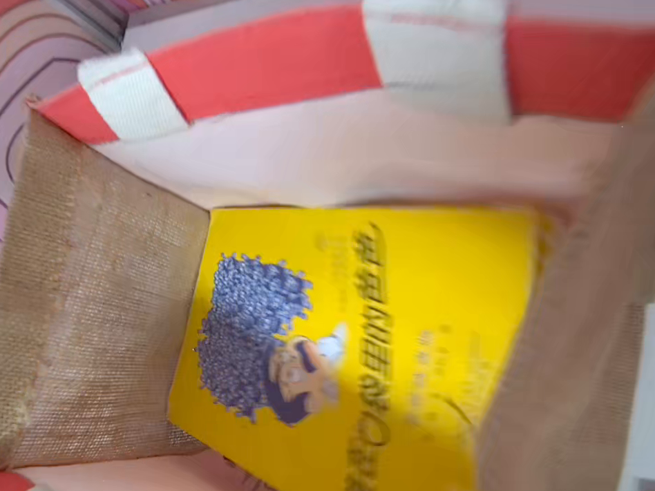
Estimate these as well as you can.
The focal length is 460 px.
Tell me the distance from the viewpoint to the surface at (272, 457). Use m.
0.249 m.
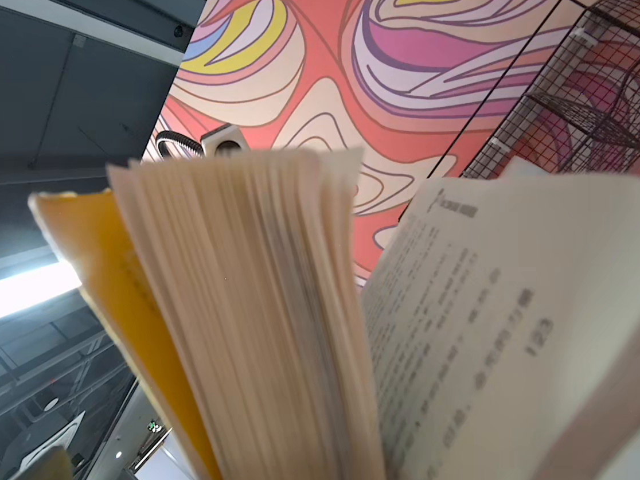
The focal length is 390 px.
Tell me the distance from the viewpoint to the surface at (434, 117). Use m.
0.664 m.
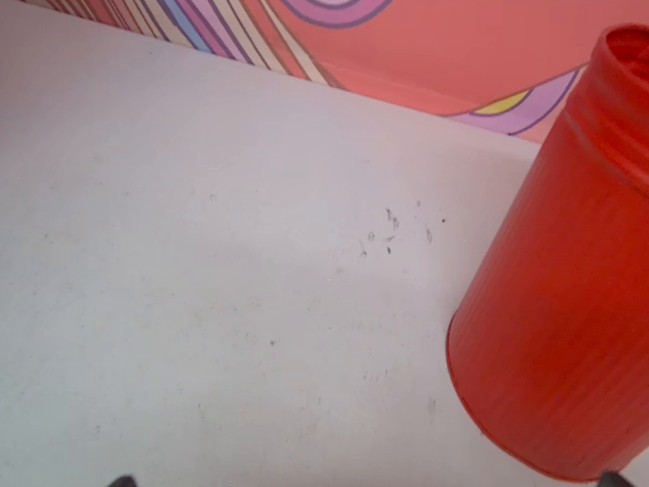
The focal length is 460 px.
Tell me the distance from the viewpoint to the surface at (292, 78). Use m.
0.431 m.
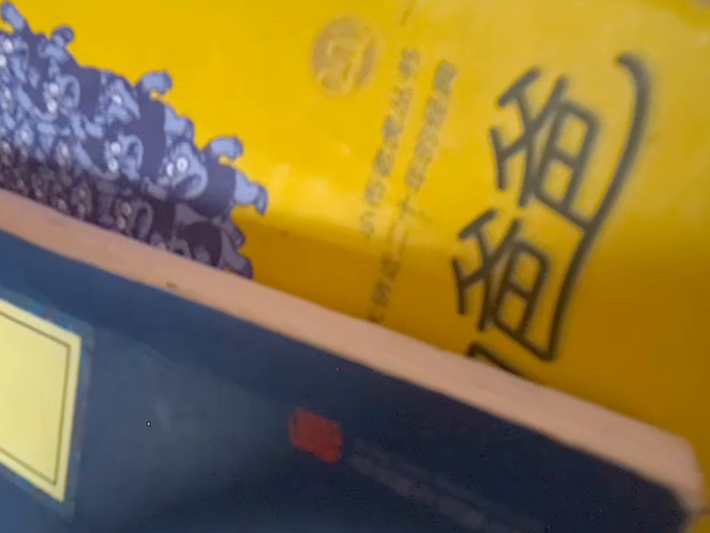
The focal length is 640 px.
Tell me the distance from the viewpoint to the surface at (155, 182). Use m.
0.108 m.
